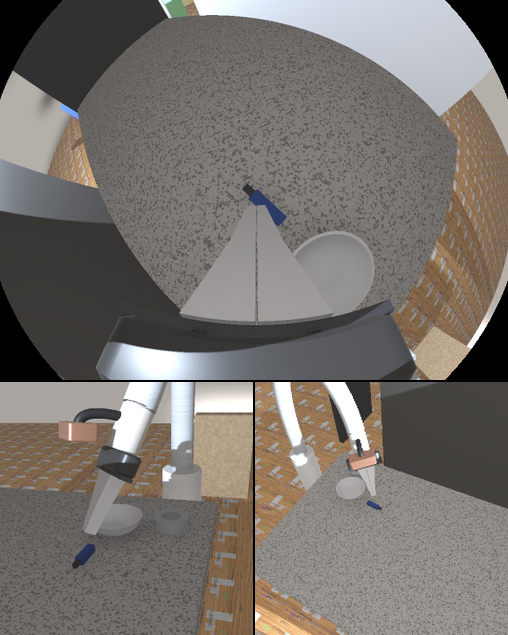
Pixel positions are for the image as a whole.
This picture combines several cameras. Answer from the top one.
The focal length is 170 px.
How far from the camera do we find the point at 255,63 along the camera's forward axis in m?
0.22

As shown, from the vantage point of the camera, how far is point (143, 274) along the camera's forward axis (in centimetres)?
50.2

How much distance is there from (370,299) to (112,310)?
59.5cm

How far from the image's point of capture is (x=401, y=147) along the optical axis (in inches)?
6.35

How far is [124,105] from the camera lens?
0.25 metres

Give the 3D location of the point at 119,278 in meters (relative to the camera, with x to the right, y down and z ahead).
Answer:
(-0.463, 0.303, 0.385)

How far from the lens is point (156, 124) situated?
0.720 ft

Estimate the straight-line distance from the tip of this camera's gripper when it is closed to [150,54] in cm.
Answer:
50.4

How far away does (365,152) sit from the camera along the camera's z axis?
0.17 meters

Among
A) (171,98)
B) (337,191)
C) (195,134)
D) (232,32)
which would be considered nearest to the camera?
(337,191)

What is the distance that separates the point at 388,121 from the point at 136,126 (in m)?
0.40

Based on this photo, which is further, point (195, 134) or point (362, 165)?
point (195, 134)

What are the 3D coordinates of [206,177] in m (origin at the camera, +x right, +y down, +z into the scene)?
(-0.055, -0.014, 0.189)

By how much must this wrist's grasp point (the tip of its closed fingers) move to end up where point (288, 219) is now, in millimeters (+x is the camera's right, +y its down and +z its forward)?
(34, 12, 40)

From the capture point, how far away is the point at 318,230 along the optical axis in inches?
6.38

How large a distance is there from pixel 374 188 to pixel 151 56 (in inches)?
21.46

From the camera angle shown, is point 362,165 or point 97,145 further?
point 97,145

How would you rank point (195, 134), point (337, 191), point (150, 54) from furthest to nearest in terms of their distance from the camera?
point (150, 54) → point (195, 134) → point (337, 191)

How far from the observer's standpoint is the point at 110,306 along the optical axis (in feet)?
0.89

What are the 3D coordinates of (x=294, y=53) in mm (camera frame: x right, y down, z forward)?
(68, -233, 212)

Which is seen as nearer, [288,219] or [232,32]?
[288,219]

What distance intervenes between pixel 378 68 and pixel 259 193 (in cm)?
31.6

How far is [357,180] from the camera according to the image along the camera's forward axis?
0.540 ft

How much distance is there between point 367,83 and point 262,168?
0.22m

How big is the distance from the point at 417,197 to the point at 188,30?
0.61 meters

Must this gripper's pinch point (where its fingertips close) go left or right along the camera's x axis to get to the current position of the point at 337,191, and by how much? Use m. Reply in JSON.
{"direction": "right", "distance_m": 0.089}
